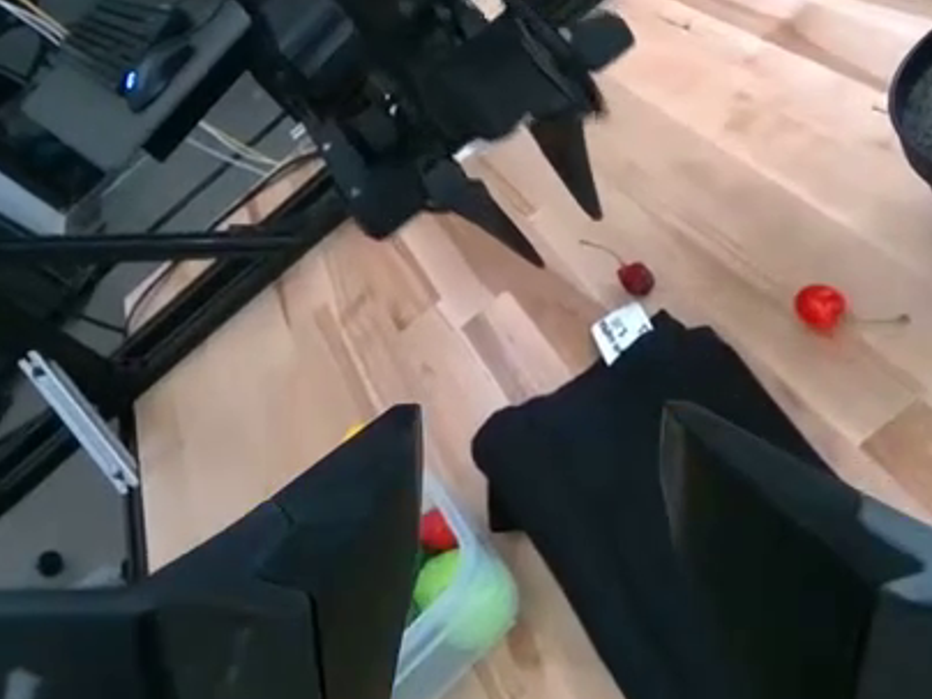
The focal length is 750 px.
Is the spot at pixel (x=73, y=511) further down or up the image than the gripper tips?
Down
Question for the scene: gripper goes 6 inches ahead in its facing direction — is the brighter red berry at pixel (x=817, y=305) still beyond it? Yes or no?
Yes
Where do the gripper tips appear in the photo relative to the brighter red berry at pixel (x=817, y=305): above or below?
Below
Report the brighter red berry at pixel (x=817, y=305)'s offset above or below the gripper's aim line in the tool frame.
3.3 inches down
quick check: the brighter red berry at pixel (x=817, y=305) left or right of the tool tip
Right
